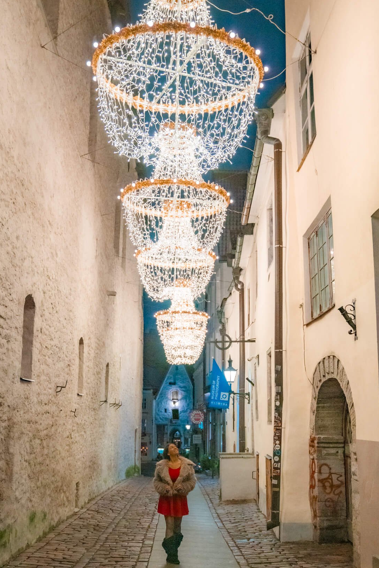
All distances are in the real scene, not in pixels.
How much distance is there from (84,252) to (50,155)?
3.79 meters

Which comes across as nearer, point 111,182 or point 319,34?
point 319,34

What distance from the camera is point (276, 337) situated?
10.6m

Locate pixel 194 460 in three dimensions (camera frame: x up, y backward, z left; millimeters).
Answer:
(-15176, -51965, -463)

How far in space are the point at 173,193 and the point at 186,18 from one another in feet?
14.0

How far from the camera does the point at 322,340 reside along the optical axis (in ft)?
28.7

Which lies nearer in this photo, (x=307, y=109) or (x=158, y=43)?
(x=158, y=43)

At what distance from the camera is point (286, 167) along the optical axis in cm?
1134

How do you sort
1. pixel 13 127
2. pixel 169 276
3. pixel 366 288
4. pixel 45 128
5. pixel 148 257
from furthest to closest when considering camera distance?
pixel 169 276
pixel 148 257
pixel 45 128
pixel 13 127
pixel 366 288

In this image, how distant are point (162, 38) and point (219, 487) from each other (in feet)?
47.1

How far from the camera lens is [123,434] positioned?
22519 mm

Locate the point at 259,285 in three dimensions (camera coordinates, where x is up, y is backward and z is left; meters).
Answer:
(-0.04, -15.30, -1.77)

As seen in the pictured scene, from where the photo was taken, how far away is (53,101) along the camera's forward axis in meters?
10.3

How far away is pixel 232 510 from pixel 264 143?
26.8 ft

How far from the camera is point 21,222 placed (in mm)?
8389

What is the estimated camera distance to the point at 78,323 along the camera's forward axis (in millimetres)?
13034

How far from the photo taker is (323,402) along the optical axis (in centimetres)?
922

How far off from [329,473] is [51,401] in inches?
186

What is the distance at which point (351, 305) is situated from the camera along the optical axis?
6976 mm

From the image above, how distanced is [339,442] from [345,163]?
13.9 ft

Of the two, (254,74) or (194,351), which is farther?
(194,351)

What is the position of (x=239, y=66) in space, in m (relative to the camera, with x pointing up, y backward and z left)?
(2.83, -7.86, -0.64)

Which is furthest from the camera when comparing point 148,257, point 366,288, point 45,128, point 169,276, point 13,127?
point 169,276
